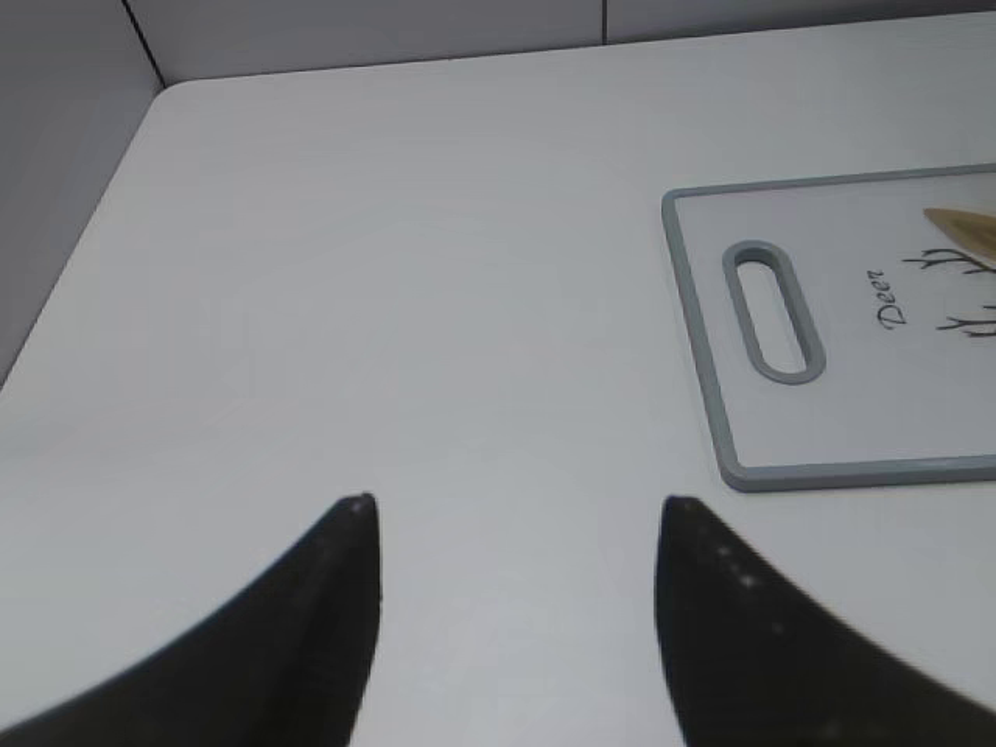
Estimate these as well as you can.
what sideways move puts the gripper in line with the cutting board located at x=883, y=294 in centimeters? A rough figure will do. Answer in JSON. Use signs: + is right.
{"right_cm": 22}
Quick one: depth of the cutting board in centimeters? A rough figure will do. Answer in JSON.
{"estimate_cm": 44}
